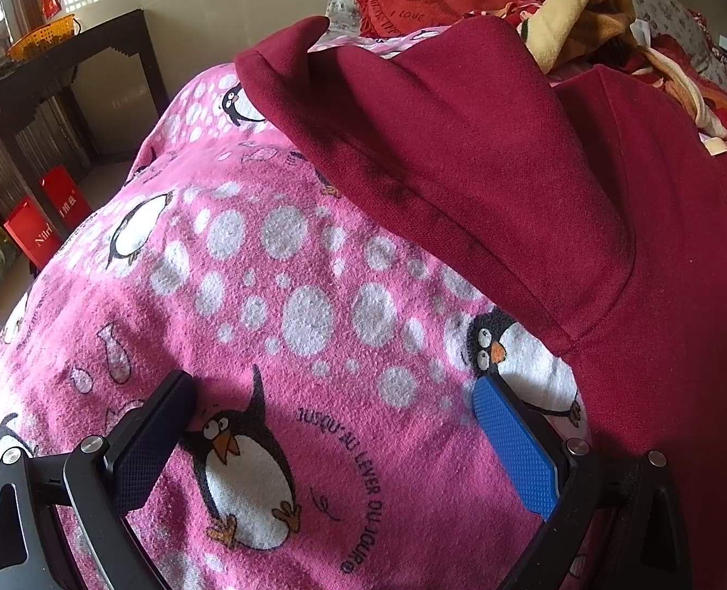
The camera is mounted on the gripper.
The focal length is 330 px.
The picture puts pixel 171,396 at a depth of 8.3 cm.
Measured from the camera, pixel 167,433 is 7.8 cm away.
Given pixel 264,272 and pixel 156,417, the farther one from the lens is pixel 264,272.
